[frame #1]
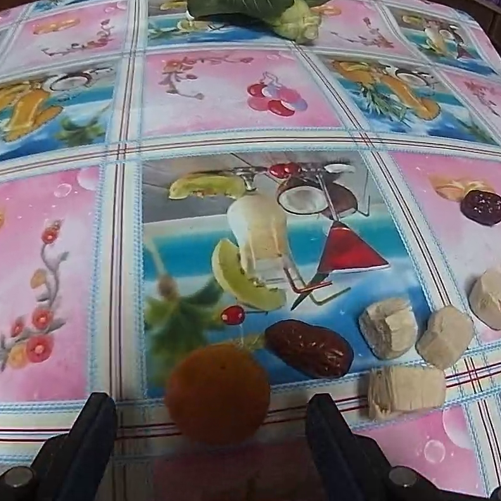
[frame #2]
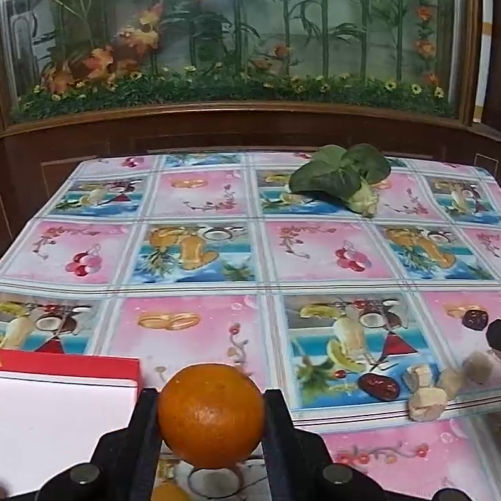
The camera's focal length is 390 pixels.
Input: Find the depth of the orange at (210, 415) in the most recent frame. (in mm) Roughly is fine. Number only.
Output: 99
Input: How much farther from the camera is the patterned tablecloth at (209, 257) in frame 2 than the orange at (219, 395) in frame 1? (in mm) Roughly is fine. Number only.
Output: 301
